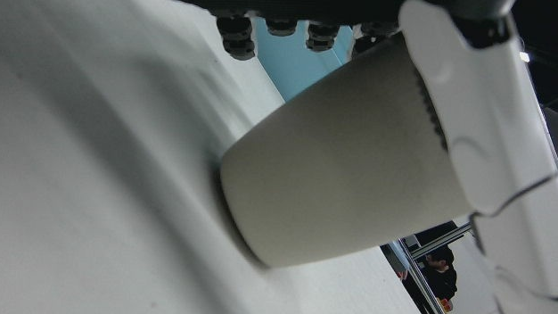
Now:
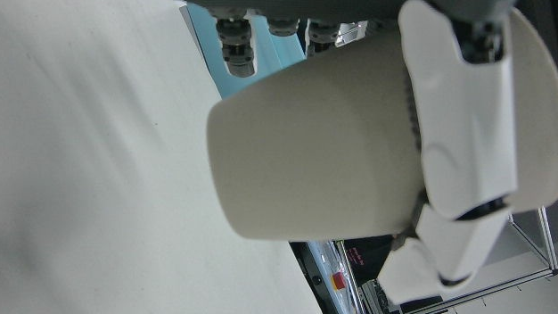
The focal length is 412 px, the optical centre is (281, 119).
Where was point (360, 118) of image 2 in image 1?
moved
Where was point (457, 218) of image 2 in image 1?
on the gripper
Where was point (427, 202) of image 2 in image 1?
on the gripper
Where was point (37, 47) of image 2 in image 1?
out of view
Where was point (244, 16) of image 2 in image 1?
on the gripper
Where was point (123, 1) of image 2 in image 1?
out of view
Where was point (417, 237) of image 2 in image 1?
on the gripper
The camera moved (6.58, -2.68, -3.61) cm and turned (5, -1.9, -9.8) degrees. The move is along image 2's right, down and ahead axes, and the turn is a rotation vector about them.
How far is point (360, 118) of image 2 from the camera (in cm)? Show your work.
In image 1: it moved, so can't triangulate
Estimated depth ≈ 10.8 cm
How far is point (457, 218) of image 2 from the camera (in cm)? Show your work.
In image 1: it moves with the camera, so can't triangulate
Estimated depth ≈ 8.7 cm
